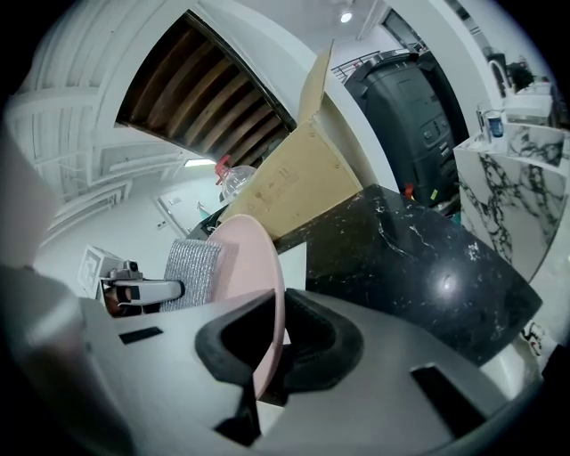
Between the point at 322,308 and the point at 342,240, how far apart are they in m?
0.251

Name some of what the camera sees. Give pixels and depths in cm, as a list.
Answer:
- scrubber [191, 272]: 16.2 cm
- plate [246, 257]: 15.9 cm

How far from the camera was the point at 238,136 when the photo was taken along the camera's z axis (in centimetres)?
178.7

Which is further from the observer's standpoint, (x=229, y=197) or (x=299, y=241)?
(x=229, y=197)

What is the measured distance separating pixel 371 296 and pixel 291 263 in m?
0.235

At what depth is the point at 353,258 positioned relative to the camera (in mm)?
236

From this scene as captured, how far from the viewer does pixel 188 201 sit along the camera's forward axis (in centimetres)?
259.0

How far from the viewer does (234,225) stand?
18.3 centimetres

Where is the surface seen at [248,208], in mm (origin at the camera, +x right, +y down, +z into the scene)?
(-148, -61, 510)

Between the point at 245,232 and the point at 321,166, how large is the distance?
0.343 meters

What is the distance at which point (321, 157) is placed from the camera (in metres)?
0.383

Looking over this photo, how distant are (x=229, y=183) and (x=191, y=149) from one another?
1.636 metres

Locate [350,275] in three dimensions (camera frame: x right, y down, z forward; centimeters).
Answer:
(11.1, 8.8, 21.0)

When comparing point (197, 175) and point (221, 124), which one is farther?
point (197, 175)

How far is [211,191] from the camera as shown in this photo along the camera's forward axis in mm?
3277

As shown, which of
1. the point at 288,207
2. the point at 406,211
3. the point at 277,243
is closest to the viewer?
the point at 406,211

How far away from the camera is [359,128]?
0.501m

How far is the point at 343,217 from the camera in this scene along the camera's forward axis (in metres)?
0.380
